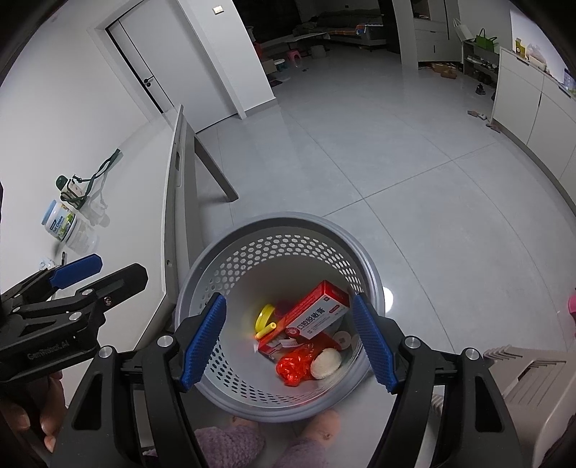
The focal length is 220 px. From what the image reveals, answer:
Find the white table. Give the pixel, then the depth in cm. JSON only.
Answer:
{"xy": [137, 202], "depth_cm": 43.2}

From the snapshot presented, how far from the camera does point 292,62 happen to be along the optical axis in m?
3.014

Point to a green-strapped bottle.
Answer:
[70, 187]

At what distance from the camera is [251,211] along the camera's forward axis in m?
1.352

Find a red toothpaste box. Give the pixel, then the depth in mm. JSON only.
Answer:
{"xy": [317, 315], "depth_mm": 343}

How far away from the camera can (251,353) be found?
40.6 cm

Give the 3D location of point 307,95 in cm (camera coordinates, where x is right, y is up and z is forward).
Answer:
(21.3, 164.7, 203.1)

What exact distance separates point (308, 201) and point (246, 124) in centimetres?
137.6

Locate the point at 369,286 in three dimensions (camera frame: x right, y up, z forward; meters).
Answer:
(0.086, -0.044, 0.222)

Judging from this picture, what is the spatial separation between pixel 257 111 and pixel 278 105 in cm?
23.8

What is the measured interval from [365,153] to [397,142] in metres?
0.275

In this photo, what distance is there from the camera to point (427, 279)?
0.844 m

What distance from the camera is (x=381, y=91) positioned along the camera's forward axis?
1747mm

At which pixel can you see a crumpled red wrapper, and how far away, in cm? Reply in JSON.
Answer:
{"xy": [293, 365], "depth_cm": 35.8}

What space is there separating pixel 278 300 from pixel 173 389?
1.331ft

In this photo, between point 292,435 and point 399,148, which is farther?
point 399,148

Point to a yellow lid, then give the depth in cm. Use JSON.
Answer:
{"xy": [265, 315], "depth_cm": 44.7}

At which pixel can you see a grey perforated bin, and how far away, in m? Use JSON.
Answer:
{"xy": [281, 225], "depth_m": 0.314}

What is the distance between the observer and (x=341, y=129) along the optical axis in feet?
5.030

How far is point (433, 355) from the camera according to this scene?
66 mm

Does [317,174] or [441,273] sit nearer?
[441,273]

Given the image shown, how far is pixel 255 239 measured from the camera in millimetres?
336

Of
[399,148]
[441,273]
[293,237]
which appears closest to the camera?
[293,237]
